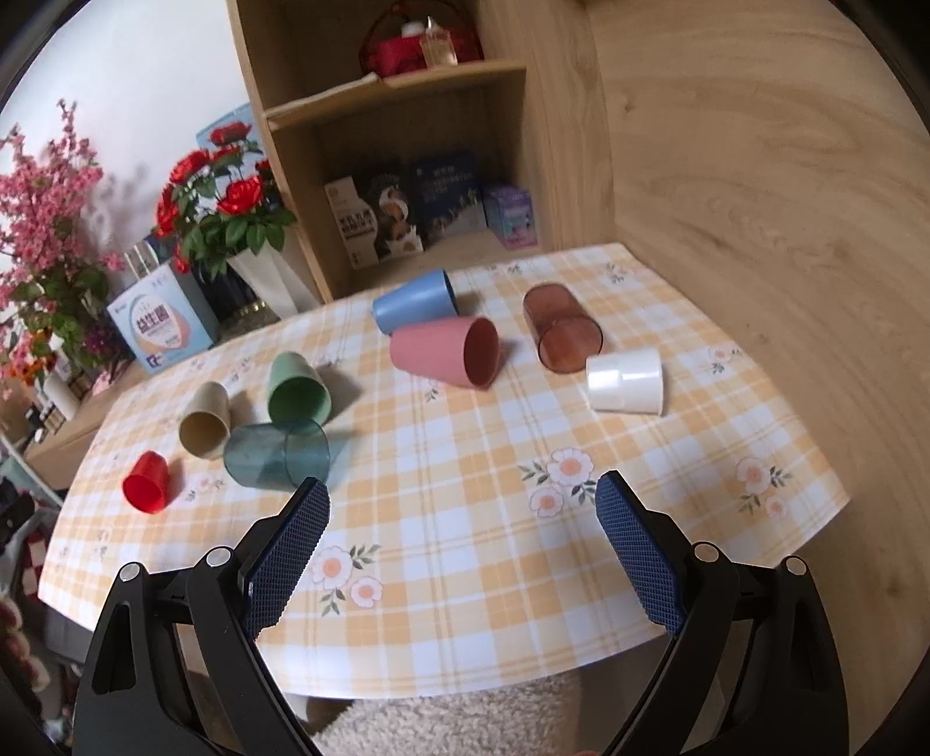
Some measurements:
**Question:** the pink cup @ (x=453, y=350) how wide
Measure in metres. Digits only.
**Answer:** 0.063

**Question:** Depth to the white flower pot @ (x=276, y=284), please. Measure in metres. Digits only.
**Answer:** 0.587

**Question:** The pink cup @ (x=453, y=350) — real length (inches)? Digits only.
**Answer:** 4.7

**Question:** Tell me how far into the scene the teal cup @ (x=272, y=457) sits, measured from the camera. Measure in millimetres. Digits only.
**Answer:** 275

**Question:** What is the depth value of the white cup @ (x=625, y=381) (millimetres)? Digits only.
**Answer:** 280

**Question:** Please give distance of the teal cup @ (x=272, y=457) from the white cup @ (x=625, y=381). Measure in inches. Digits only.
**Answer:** 12.0

